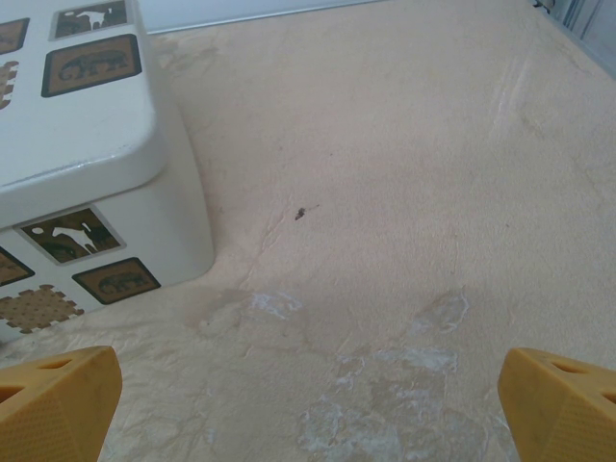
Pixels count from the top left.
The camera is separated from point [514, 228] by 0.19 m.
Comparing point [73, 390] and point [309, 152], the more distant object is point [309, 152].
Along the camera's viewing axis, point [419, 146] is 0.23 m out.
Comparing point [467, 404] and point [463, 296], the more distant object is point [463, 296].
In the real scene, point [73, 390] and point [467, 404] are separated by 0.13 m, point to point.
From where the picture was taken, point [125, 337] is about 0.17 m away.
